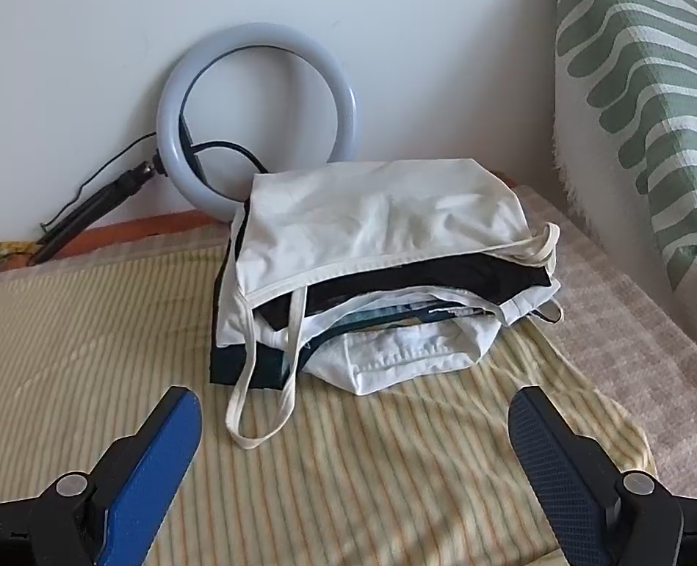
closer to camera: the strap at [235, 410] or the pillow at [695, 90]? the strap
Roughly how much farther back than point [662, 344] is point [593, 233]? 18.2 centimetres
What's the camera depth reading for point [477, 492]? 24.7 centimetres
In terms of depth, which comes first from the camera: point [52, 186] or point [84, 26]? point [84, 26]
From where this photo was taken, how far away is point [1, 78]? 42.1 centimetres
Where along the depth axis is point [215, 249], counting from the camera? 48.4 centimetres
